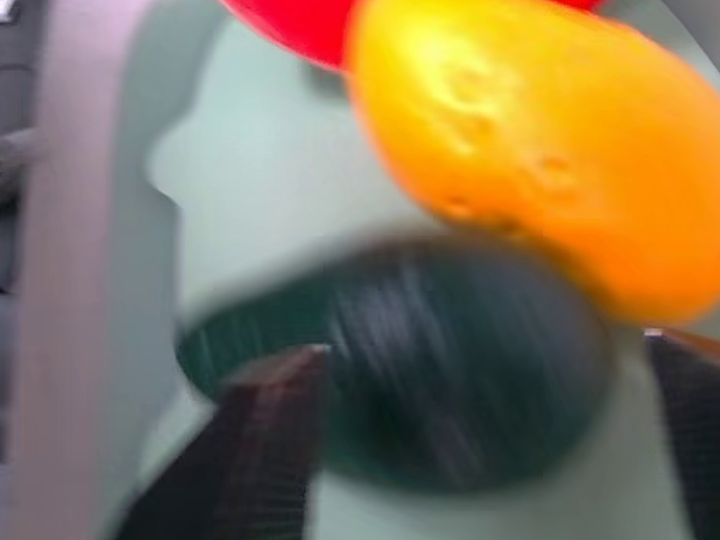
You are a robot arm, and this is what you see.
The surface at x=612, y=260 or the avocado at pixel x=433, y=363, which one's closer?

the avocado at pixel x=433, y=363

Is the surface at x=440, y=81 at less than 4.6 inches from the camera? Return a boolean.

false

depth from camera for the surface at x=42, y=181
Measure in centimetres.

23.3 centimetres

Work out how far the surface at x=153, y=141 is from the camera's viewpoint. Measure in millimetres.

234 millimetres

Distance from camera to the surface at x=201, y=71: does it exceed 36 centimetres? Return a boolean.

false

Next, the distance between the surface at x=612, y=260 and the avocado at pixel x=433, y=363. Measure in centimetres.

4.9 centimetres

